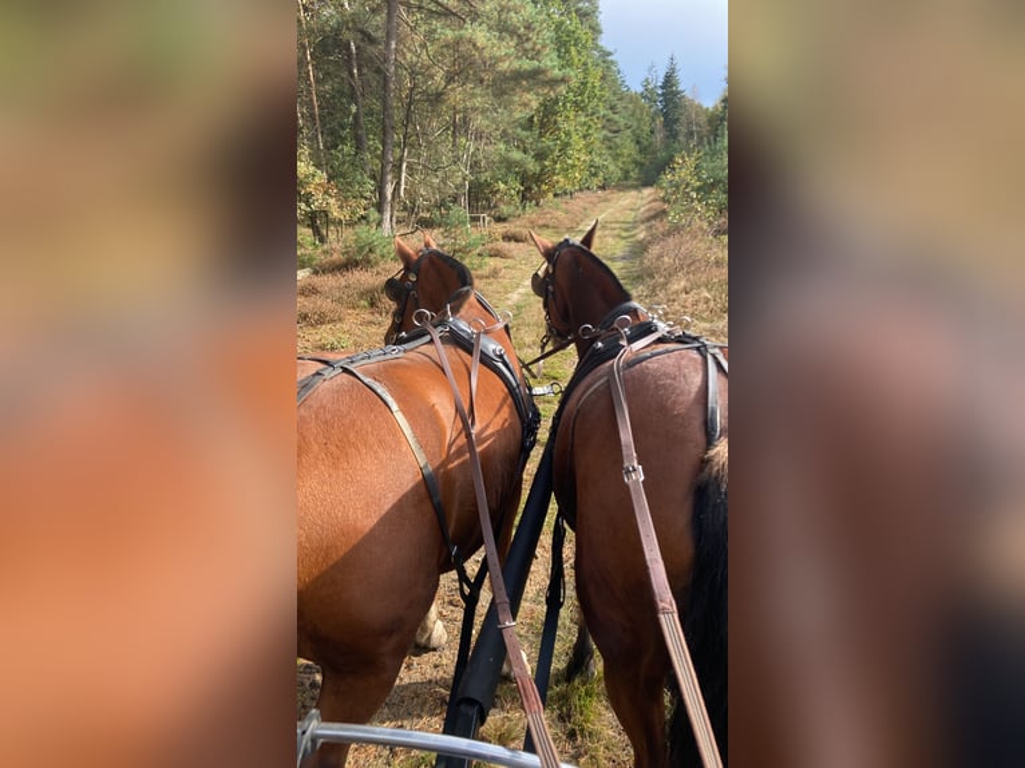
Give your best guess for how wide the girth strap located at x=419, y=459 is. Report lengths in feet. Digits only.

0.1

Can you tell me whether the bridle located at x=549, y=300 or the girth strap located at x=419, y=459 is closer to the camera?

girth strap

